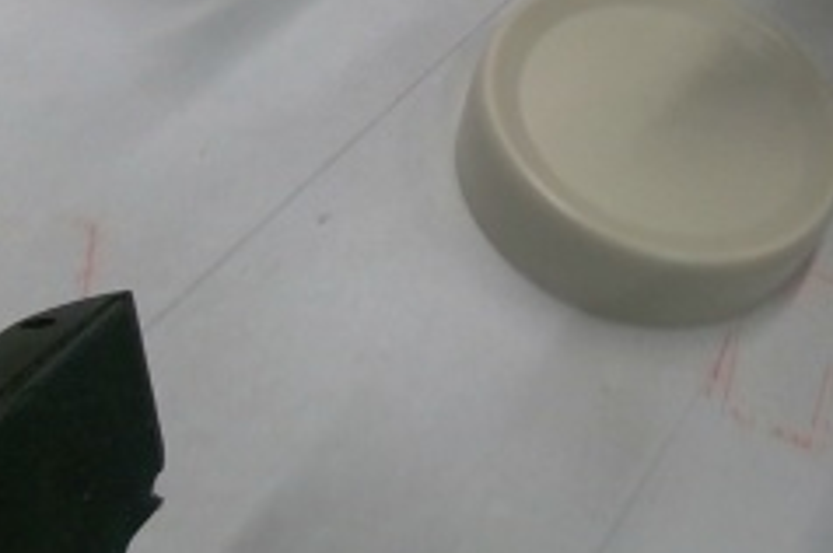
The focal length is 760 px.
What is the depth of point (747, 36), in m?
0.172
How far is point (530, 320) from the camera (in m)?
0.156
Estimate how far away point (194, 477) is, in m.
0.132
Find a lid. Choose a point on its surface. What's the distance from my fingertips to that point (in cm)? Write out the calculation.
Where the fingertips would meet: at (523, 359), depth: about 10.8 cm
Lid: at (652, 138), depth: about 15.6 cm
Forward = object depth - fingertip depth = 15.6 - 10.8 = 4.8 cm
Right of the fingertips: about 2.9 cm
Down from the fingertips: about -4.8 cm
Distance = sqrt(forward^2 + right^2 + down^2) = sqrt(4.8^2 + 2.9^2 + (-4.8)^2) = 7.4 cm
